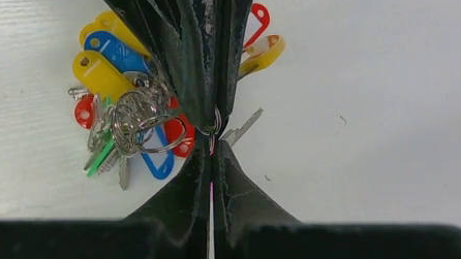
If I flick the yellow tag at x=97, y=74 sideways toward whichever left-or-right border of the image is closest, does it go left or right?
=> left
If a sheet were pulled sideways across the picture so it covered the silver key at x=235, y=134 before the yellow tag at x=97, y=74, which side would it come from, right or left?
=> right
